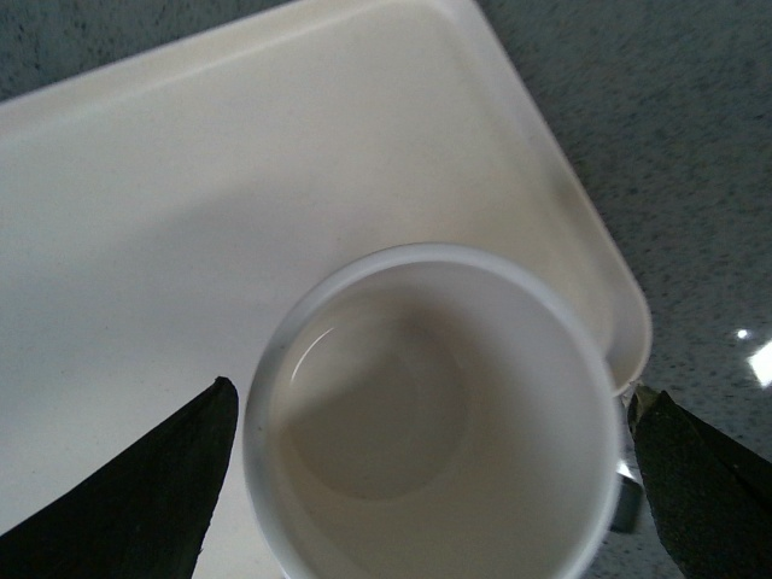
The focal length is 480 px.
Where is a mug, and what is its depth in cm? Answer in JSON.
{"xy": [432, 425], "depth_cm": 19.2}
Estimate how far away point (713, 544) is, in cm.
7.8
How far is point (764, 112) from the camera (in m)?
0.251
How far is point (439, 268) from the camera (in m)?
0.123
